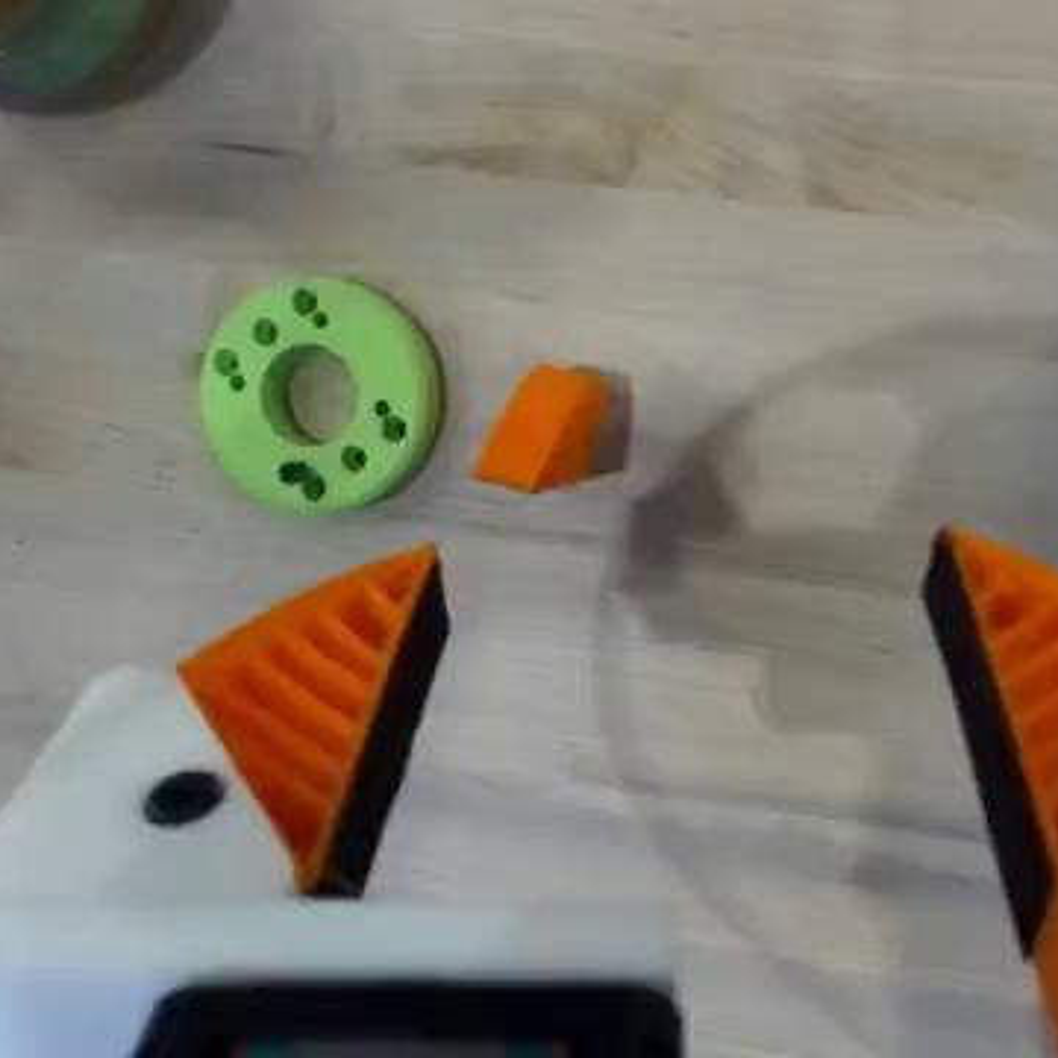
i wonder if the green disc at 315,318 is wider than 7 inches nope
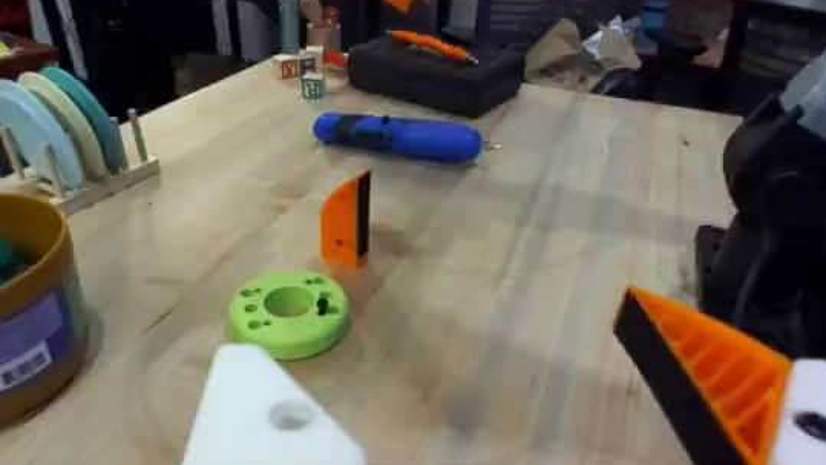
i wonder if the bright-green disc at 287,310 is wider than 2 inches yep
